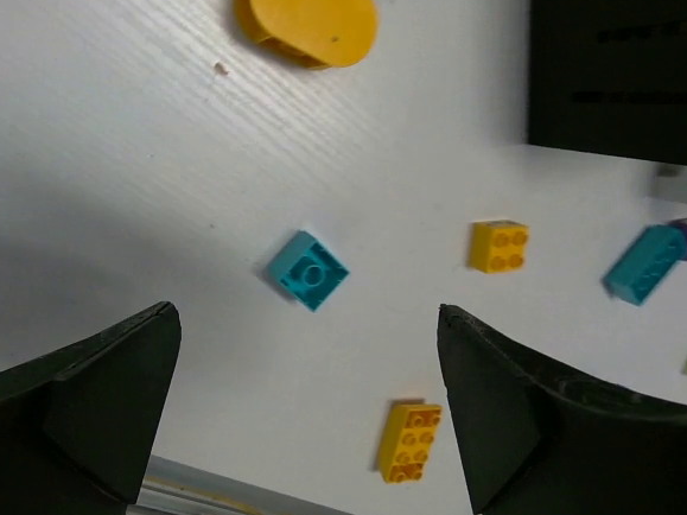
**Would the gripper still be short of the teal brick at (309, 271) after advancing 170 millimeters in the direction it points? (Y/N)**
N

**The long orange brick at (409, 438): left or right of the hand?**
Right

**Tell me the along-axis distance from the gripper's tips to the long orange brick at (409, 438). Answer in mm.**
About 32 millimeters

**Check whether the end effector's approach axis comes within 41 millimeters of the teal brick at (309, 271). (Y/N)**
N

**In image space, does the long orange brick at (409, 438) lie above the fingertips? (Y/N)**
N

